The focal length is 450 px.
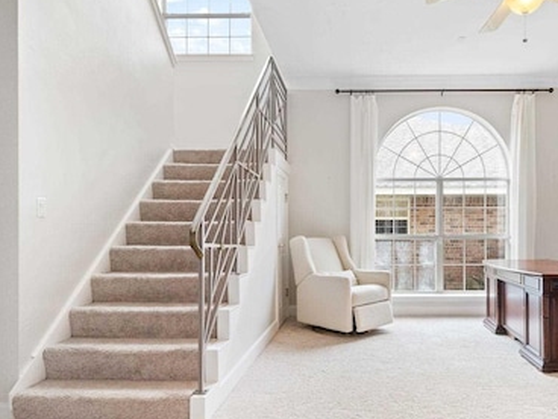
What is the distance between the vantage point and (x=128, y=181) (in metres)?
4.15

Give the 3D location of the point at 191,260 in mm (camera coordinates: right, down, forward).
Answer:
(-650, 402, 3605)

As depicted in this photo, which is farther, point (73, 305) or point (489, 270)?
point (489, 270)

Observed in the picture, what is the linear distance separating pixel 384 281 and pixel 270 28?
109 inches

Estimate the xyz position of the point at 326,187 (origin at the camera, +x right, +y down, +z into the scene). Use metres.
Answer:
(0.62, -0.27, 5.54)

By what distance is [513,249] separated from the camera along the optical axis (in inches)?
200

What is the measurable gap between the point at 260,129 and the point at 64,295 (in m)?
2.14

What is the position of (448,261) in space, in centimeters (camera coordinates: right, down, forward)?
(217, 67, 539)

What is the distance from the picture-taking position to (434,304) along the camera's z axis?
5175 mm

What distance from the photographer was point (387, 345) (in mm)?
3919

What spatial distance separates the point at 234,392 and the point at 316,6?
3.08m

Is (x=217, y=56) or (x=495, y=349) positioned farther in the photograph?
(x=217, y=56)

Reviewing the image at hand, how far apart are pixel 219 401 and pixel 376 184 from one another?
3.65 metres

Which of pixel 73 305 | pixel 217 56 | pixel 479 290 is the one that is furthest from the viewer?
pixel 217 56

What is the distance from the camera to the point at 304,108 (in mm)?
5625

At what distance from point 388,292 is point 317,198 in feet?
5.05

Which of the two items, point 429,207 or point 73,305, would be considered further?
point 429,207

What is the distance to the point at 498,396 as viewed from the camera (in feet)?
8.40

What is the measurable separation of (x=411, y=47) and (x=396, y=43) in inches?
8.2

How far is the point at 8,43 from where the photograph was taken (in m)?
2.82

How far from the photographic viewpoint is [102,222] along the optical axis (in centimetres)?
369

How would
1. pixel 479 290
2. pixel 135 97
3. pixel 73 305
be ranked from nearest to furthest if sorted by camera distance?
1. pixel 73 305
2. pixel 135 97
3. pixel 479 290

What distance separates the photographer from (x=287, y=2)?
12.4ft
